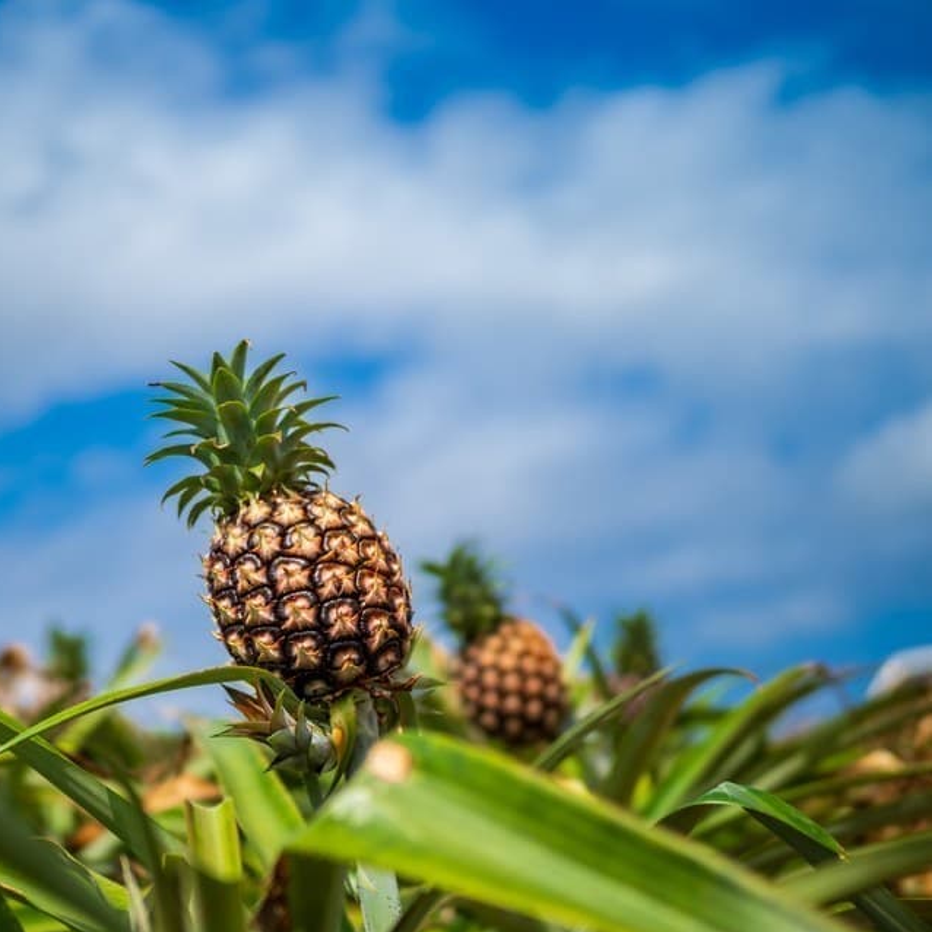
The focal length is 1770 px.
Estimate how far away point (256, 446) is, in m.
1.242
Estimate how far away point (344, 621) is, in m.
1.185
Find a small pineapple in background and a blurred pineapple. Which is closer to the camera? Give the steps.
Small pineapple in background: pixel (285, 535), depth ~ 120.6 cm
Blurred pineapple: pixel (498, 655), depth ~ 183.9 cm
Compare the depths: 120.6 < 183.9
Closer: small pineapple in background
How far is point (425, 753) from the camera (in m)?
0.884
